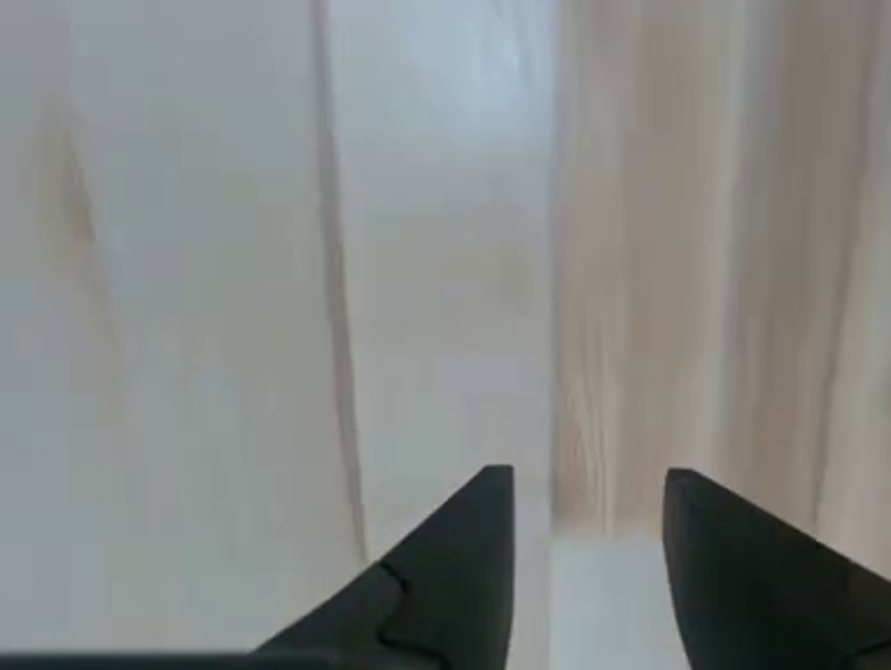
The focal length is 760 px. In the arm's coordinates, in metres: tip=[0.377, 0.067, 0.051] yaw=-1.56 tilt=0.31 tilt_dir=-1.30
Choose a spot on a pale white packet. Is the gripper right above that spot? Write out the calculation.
Pale white packet: at (605, 643)
Where the gripper would land: (486, 381)
Offset right in the image ~ 0.031 m
Offset up in the image ~ -0.073 m
Image right, in the arm's axes = (cos(yaw), sin(yaw)) = (cos(-1.56), sin(-1.56)) = (0.011, -1.000)
Image up, in the arm's axes = (-sin(yaw), cos(yaw)) = (1.000, 0.011)
Move = offset right * image right + offset up * image up = 0.031 * (0.011, -1.000) + (-0.073) * (1.000, 0.011) = (-0.073, -0.032) m
Target = tip + move = (0.377, 0.067) + (-0.073, -0.032) = (0.304, 0.035) m
Distance to move = sqrt((-0.073)**2 + (-0.032)**2) = 0.080 m
Lined up (within 0.02 m)? 0.080 >= 0.02, so no
